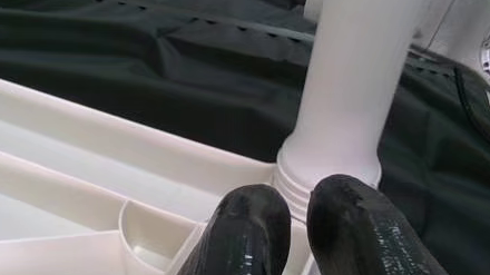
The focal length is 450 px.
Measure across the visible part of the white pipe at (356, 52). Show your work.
True size ≈ 4.2 cm
Edge pixels: (316, 42), (402, 65)
Size in the image = sqrt((402 - 316)^2 + (65 - 42)^2) = 89 px
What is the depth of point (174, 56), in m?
0.40
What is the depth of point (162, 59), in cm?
39.2
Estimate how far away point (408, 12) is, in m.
0.20
